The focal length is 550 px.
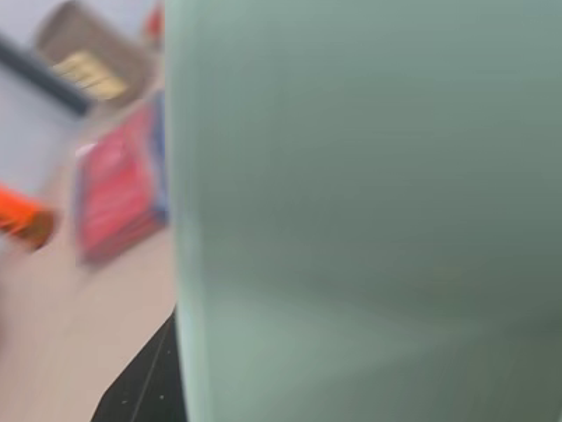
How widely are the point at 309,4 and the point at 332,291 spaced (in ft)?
0.091

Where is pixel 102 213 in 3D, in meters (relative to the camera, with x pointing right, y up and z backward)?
(-0.150, -0.002, -0.489)

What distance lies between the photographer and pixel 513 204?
5.3 cm

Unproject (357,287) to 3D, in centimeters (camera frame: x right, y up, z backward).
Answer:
(0.8, -0.8, -5.6)

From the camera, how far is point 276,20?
51mm

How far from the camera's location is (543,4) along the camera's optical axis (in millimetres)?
50

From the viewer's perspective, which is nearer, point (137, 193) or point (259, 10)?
point (259, 10)

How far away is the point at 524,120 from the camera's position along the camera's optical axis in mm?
52

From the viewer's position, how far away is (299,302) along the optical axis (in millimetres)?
57

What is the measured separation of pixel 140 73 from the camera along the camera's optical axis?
597mm

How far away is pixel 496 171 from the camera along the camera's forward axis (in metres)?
0.053

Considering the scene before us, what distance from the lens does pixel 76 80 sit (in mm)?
554

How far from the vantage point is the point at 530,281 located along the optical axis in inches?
2.18

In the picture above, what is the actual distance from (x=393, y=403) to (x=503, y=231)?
2.3 centimetres

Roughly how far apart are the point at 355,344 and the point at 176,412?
2.5 centimetres

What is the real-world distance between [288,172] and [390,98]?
1.2 cm

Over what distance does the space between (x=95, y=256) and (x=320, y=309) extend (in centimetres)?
45.4

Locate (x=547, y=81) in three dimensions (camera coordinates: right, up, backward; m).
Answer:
(0.026, 0.013, -0.051)

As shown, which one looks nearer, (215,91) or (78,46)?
(215,91)

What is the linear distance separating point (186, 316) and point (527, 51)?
0.143ft

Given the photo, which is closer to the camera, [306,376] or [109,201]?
[306,376]
